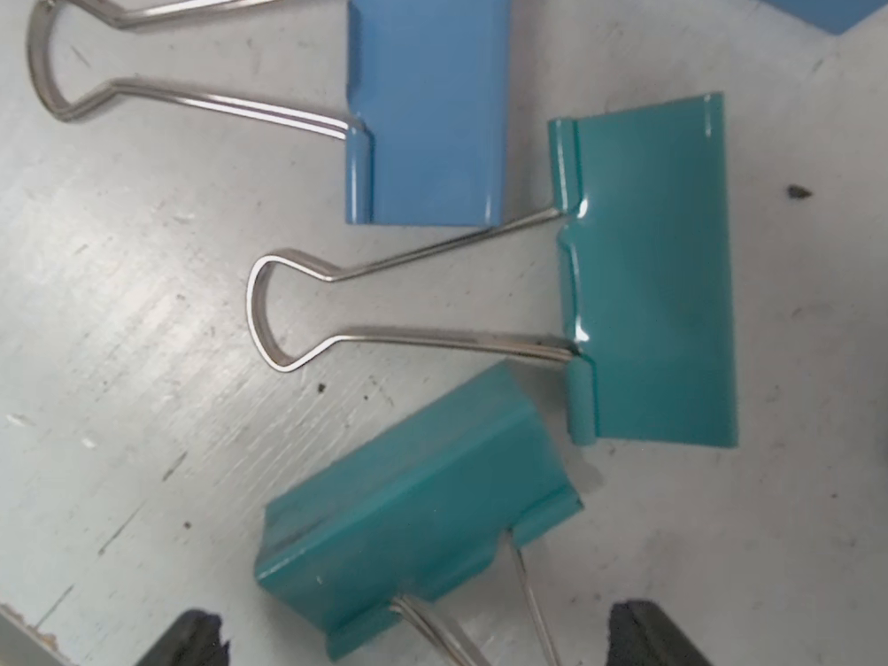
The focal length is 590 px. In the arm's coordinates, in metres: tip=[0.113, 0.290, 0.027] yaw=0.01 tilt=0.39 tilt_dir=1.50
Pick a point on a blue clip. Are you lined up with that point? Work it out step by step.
Blue clip: at (433, 27)
Where the gripper would land: (391, 611)
Error right in the image ≈ 0.004 m
Error up in the image ≈ 0.087 m
Image right, in the arm's axes = (cos(yaw), sin(yaw)) = (cos(0.01), sin(0.01)) = (1.000, 0.010)
Image up, in the arm's axes = (-sin(yaw), cos(yaw)) = (-0.010, 1.000)
Move = error right × image right + error up × image up = 0.004 × (1.000, 0.010) + 0.087 × (-0.010, 1.000) = (0.003, 0.087) m
Goal = tip + move = (0.113, 0.290) + (0.003, 0.087) = (0.116, 0.377) m
Length of the move = √(0.003² + 0.087²) = 0.087 m
Lined up (within 0.02 m)? 0.087 ≥ 0.02, so no
